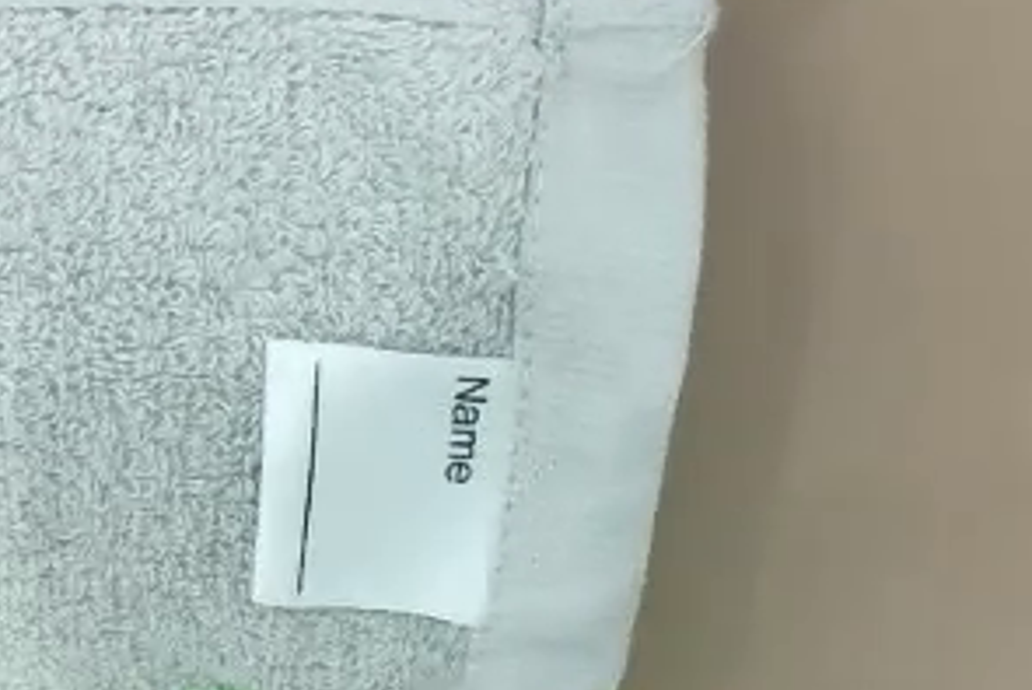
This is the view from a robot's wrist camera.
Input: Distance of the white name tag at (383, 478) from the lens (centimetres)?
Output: 14.3
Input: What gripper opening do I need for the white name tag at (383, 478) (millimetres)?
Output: 28
